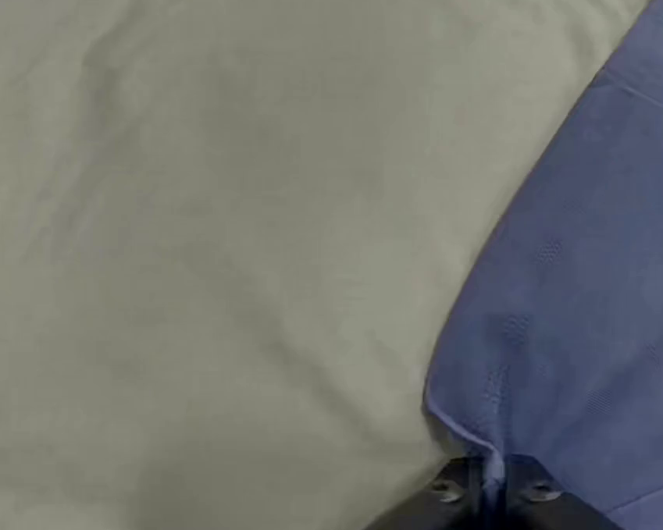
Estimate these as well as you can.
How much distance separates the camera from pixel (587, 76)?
7.0 inches
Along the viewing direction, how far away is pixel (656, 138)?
5.9 inches
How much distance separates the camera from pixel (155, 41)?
8.7 inches
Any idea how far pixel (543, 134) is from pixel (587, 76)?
2.3 inches
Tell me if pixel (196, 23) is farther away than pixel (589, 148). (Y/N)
Y
